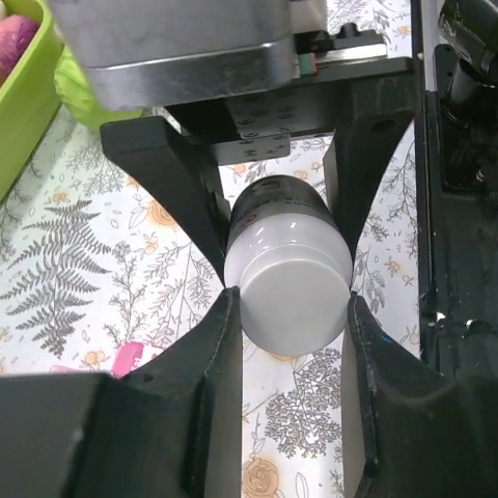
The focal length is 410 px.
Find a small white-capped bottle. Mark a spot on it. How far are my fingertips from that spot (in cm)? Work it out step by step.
Where the fingertips would meet: at (295, 302), depth ≈ 14.9 cm
Small white-capped bottle: at (289, 264), depth ≈ 13.1 cm
Forward = object depth - fingertip depth = 13.1 - 14.9 = -1.8 cm
Right of the fingertips ≈ -0.2 cm
Down from the fingertips ≈ -1.4 cm
Total distance = sqrt(forward^2 + right^2 + down^2) = sqrt((-1.8)^2 + (-0.2)^2 + (-1.4)^2) = 2.3 cm
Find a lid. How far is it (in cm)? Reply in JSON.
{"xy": [294, 289], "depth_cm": 13.4}
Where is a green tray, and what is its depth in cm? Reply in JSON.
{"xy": [10, 129], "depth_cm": 38.7}
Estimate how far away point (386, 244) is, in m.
0.364
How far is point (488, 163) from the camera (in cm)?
38.8
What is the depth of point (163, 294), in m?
0.357
